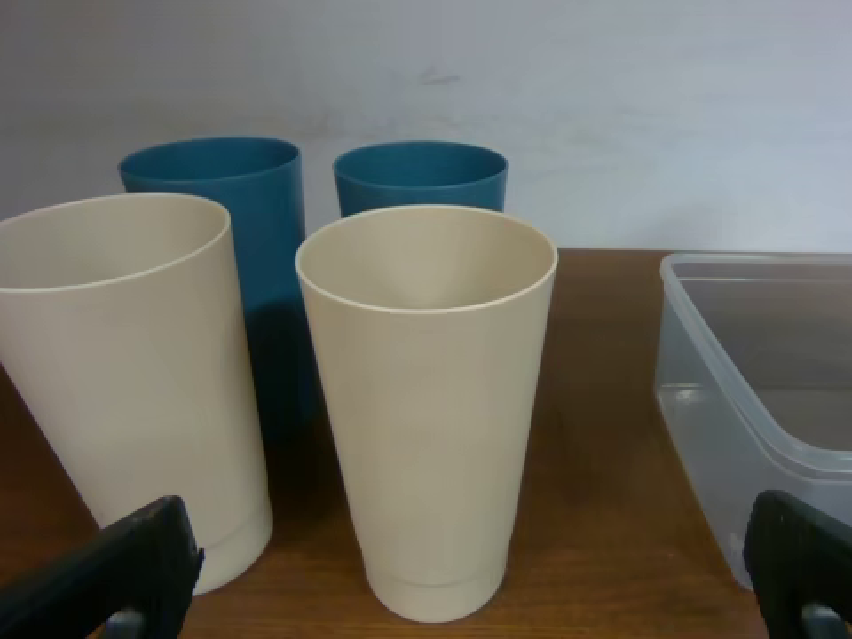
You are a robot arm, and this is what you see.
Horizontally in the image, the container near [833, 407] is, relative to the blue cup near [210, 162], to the right.
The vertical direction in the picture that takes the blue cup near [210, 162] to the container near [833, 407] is down.
